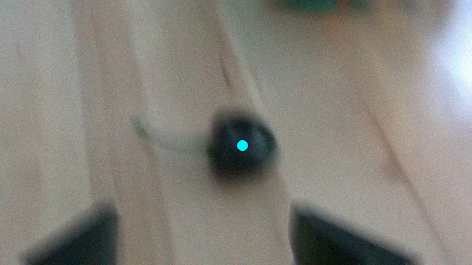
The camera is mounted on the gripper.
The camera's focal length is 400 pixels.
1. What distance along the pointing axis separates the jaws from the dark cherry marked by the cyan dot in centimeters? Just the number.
3.2
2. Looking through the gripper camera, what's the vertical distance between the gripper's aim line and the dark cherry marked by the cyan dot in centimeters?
up by 1.2
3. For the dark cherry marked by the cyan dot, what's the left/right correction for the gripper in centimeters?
right by 1.0
